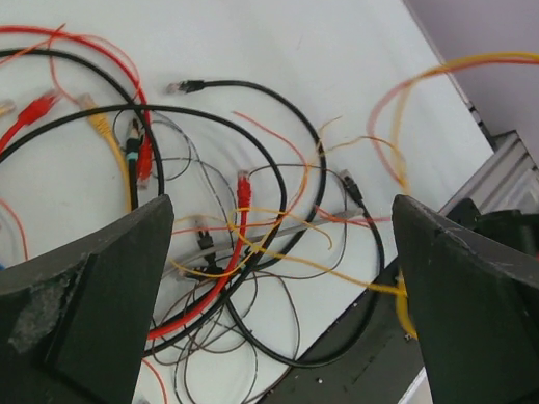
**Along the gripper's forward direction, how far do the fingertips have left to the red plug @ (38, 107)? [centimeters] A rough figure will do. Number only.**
18

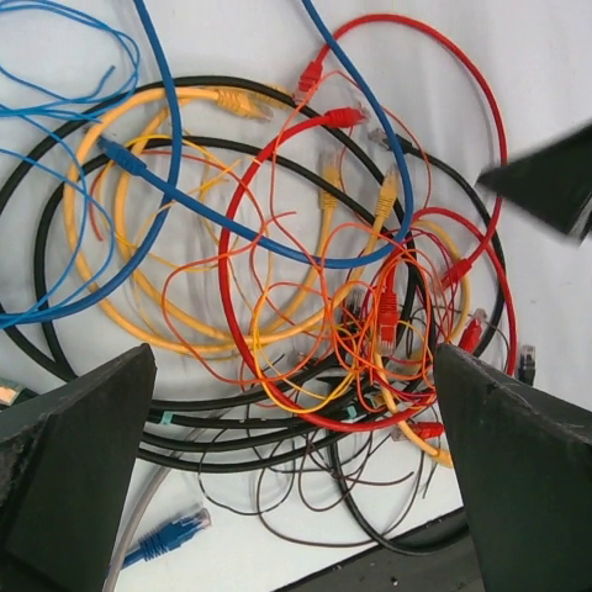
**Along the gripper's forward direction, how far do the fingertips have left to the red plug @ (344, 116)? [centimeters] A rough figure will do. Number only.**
24

